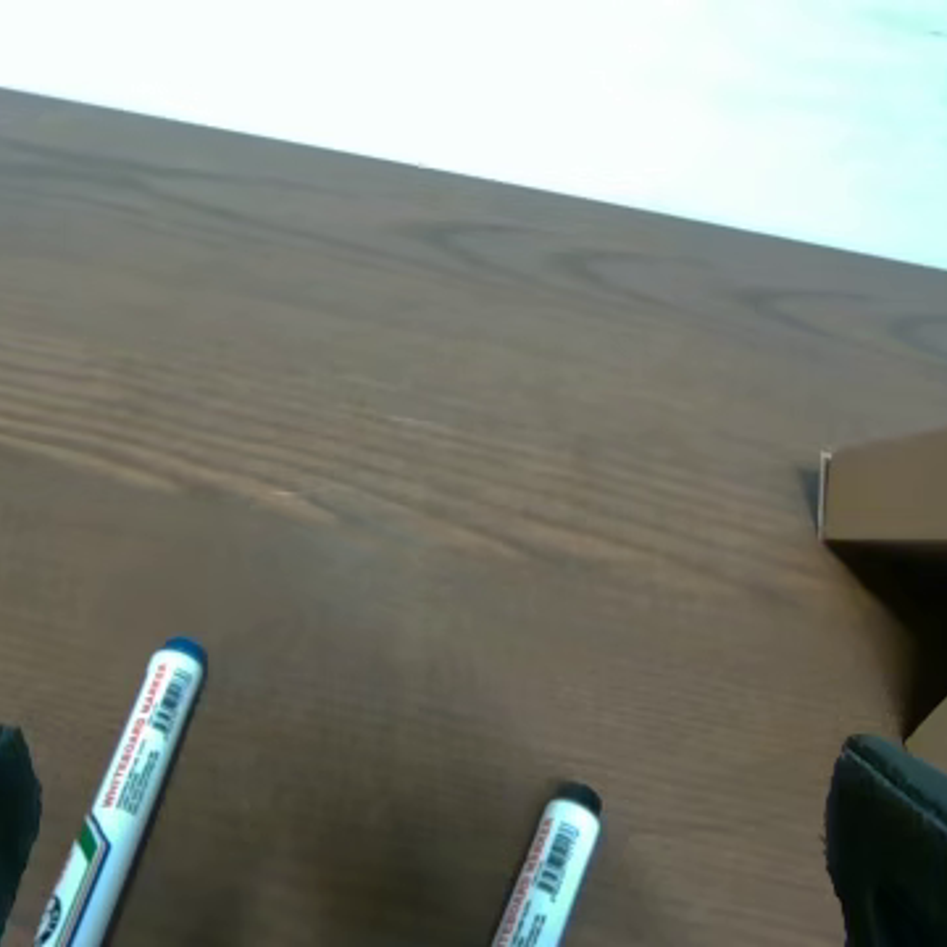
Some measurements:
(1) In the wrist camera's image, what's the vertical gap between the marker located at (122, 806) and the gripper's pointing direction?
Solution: 10.0cm down
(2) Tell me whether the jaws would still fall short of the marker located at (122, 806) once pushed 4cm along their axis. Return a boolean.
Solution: True
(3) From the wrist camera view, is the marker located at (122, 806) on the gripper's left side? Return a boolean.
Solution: True
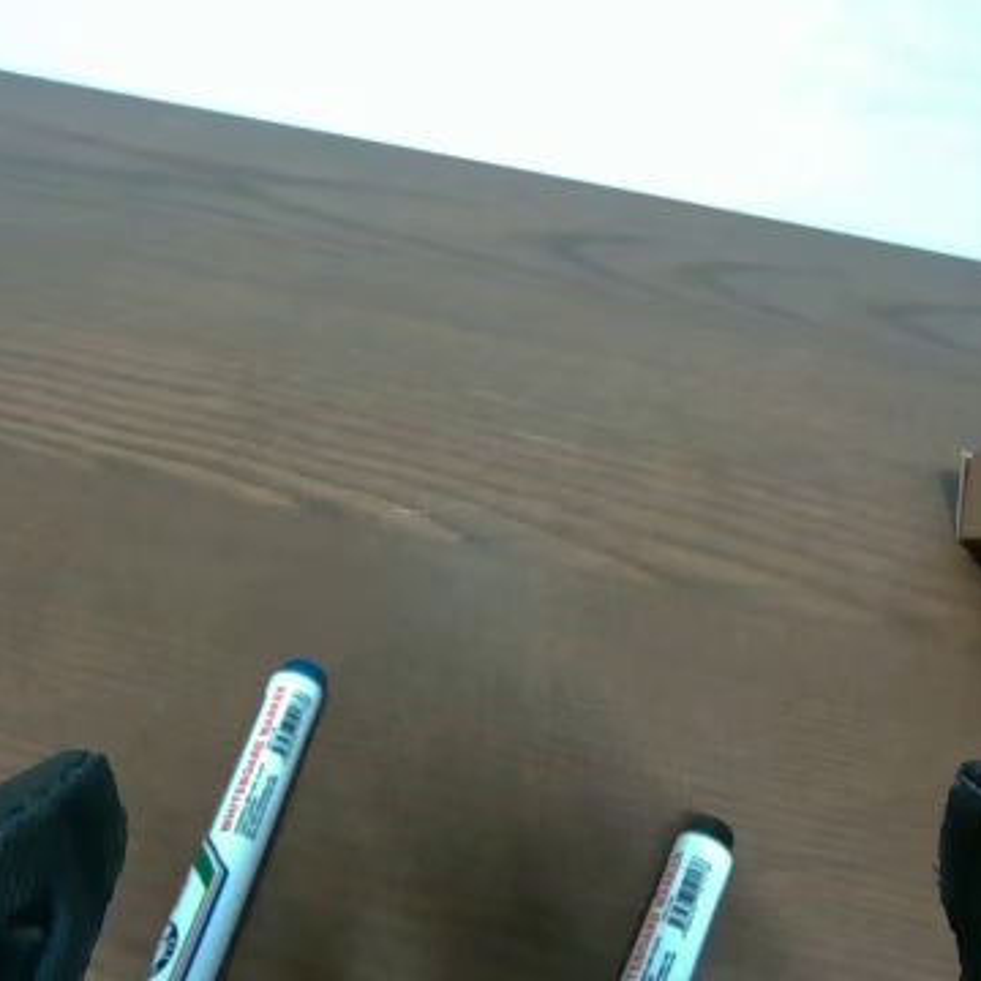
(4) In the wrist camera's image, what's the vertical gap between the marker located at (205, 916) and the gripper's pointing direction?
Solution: 10.7cm down
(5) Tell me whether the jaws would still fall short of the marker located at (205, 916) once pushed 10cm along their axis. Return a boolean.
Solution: False
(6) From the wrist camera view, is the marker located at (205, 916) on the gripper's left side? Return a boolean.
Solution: True
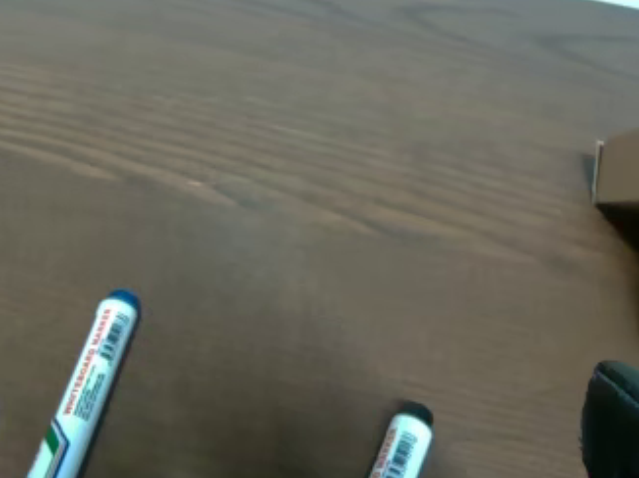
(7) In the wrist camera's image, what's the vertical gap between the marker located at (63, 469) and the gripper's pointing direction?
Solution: 10.9cm down
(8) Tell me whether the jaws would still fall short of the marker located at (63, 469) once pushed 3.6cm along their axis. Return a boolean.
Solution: True
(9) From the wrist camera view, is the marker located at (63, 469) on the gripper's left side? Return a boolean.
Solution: True
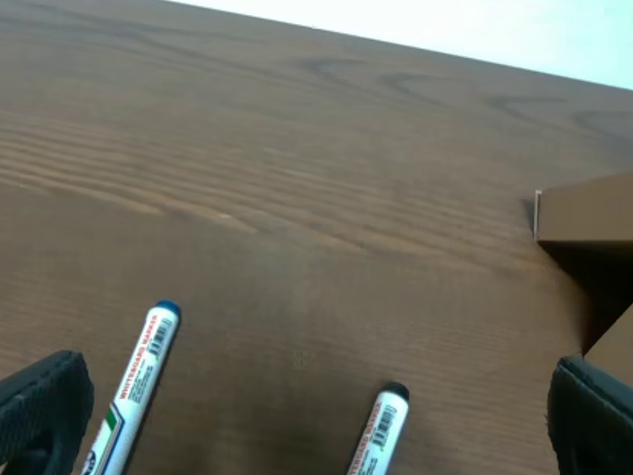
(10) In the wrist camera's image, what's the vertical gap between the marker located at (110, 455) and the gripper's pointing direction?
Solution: 10.8cm down
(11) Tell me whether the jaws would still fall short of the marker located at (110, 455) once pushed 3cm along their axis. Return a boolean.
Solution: True
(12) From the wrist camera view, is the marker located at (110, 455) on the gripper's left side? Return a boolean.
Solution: True
